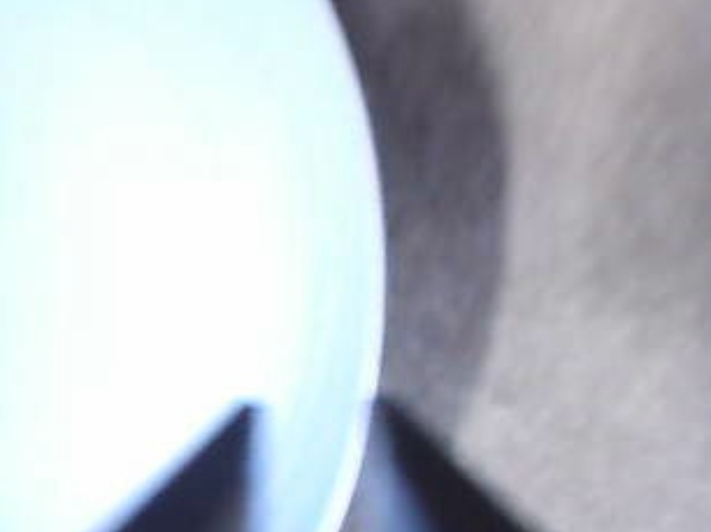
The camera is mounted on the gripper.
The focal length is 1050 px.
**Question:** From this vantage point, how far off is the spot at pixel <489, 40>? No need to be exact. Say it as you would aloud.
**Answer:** eighteen centimetres

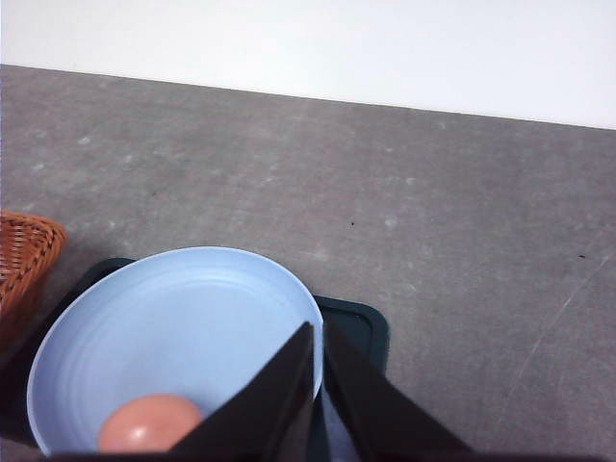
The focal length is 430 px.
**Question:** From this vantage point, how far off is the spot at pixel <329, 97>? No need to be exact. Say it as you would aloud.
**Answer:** sixty-nine centimetres

